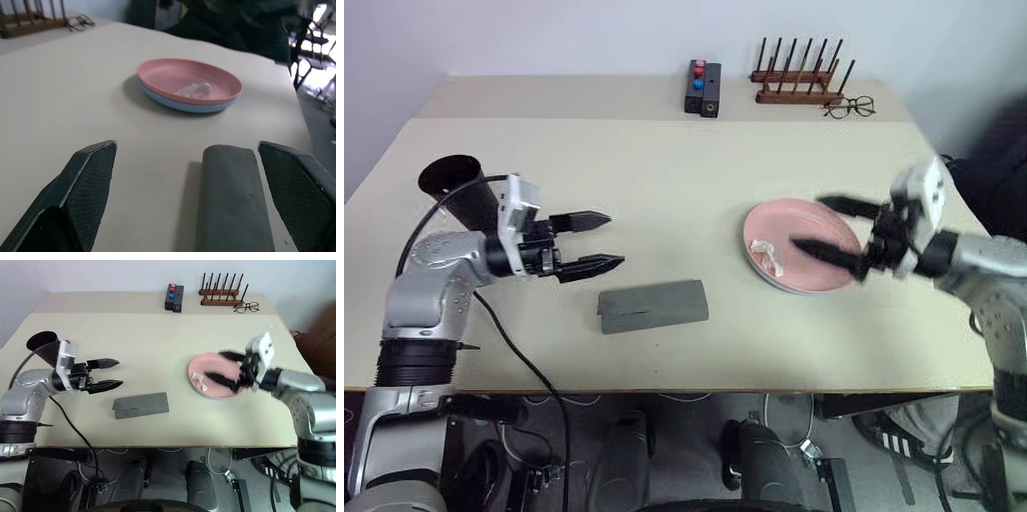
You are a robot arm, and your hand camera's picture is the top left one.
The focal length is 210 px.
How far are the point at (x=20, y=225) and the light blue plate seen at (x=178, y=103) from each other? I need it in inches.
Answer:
around 10.2 in
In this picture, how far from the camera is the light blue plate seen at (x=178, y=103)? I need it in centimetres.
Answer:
around 30.0 cm
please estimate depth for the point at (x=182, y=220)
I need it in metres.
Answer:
around 0.185 m
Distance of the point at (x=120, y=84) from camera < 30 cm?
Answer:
no
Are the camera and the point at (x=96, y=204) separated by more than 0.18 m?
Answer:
no
